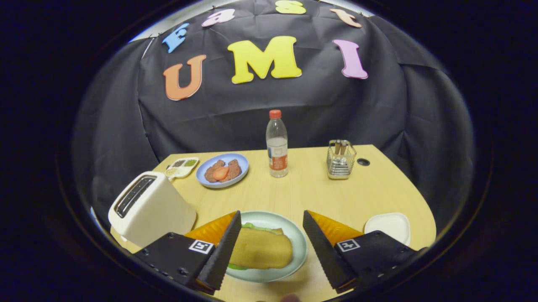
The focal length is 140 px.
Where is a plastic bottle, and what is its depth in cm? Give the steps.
Pixel: (275, 132)
Edges: (266, 143), (287, 143)
Size in the image = 287 - 266 = 21 px
Real size ≈ 6.0 cm
Distance = focal length · real size / size in the image = 140 · 6.0 / 21 = 40.0 cm
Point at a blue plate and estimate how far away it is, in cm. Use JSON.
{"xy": [227, 157], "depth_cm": 57.0}
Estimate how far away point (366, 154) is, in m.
0.50
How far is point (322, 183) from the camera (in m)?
0.39
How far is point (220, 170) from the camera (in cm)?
46.9
